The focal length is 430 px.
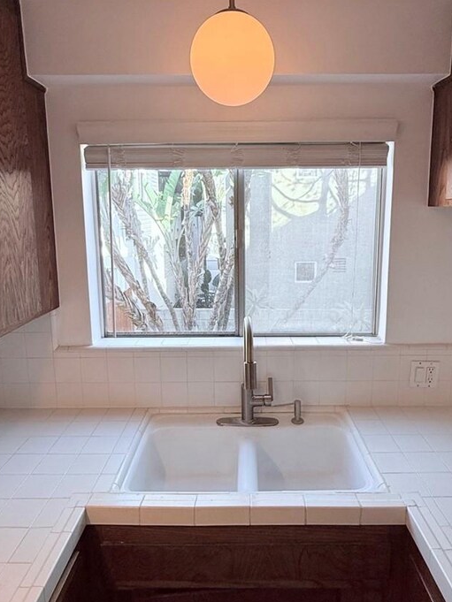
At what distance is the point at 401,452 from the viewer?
1328mm

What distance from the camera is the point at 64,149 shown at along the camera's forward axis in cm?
155

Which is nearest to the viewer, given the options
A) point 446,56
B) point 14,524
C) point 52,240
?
point 14,524

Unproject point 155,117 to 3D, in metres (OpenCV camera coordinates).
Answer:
(-0.25, -0.64, 1.49)

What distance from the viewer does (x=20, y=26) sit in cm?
131

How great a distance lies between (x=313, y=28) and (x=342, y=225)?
0.68m

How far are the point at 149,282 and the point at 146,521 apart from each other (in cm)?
87

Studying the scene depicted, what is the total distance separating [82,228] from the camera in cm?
159

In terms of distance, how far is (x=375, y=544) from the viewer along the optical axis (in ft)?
3.71

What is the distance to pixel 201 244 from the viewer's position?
169 cm

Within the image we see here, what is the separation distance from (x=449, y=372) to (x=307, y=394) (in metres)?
0.54

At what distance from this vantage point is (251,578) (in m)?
1.16

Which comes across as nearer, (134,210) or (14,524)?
(14,524)

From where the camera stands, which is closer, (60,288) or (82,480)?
(82,480)

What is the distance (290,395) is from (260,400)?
0.14 m

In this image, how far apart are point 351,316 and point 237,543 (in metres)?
0.93

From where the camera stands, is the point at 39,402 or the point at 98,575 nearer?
the point at 98,575

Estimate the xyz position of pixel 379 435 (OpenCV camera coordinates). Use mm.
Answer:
(504, 440, 1430)

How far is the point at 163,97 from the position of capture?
1471 mm

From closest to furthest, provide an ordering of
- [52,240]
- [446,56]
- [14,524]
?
[14,524], [446,56], [52,240]

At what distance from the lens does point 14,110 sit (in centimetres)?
129

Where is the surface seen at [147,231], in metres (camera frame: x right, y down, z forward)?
(-0.31, -0.27, 1.69)

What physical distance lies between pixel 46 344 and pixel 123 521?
0.77m
